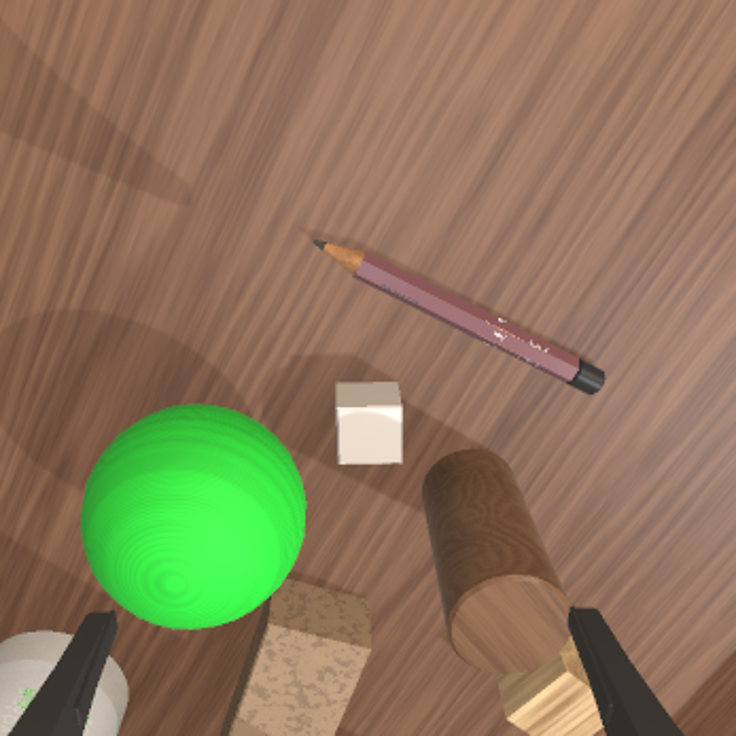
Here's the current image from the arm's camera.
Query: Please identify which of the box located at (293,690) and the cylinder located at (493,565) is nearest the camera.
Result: That's the cylinder.
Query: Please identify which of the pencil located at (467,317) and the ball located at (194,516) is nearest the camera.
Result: That's the ball.
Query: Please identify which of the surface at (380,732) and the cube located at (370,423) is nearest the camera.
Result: That's the cube located at (370,423).
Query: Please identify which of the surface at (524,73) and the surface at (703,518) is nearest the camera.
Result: That's the surface at (524,73).
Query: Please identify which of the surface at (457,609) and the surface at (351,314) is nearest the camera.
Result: That's the surface at (457,609).
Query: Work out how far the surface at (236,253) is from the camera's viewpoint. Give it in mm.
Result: Roughly 219 millimetres from the viewpoint.
